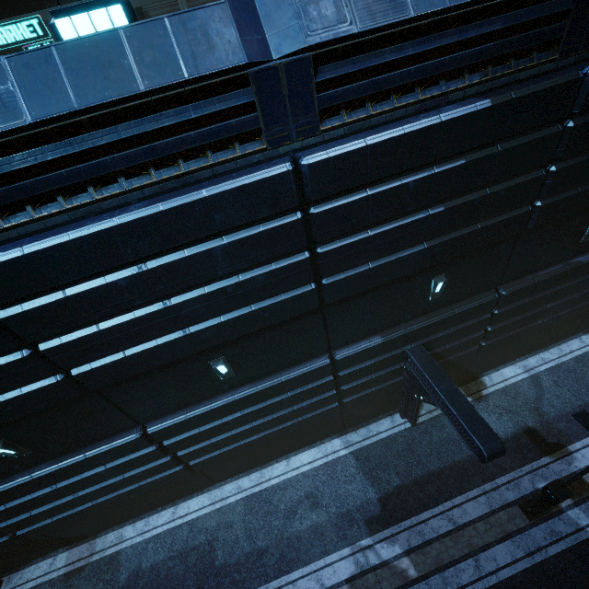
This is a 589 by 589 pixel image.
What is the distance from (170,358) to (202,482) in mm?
8121

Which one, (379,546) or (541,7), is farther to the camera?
(379,546)

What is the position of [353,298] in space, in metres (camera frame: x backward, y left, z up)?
(-7.98, -1.61, -0.11)

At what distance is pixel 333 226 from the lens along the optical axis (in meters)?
6.11

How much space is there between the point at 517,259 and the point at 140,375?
11.3 meters

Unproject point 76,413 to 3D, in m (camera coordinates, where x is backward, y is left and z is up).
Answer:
(-7.53, 5.56, -3.05)

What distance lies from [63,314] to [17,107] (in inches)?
131

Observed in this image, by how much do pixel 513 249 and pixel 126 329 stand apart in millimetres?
10573

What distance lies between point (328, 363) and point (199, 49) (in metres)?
7.91

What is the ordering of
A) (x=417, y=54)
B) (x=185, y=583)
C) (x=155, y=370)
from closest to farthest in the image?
(x=417, y=54), (x=155, y=370), (x=185, y=583)

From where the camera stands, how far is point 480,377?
13.8m

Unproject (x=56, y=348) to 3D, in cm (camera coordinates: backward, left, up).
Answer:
(-592, 478, -108)

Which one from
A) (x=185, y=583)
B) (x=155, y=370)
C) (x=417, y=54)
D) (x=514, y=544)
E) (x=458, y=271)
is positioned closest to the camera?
(x=417, y=54)

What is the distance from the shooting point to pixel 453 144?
18.9ft

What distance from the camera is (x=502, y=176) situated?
261 inches

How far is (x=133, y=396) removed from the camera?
25.5ft

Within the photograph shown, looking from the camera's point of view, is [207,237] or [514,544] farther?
[514,544]

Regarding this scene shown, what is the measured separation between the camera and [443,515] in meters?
10.5

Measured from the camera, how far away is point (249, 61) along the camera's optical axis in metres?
4.48

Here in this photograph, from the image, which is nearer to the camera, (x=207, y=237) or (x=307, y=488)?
(x=207, y=237)

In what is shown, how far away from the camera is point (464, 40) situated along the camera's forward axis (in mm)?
5270

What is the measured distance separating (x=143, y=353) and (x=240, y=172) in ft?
14.9

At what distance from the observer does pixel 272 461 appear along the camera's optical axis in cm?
1289
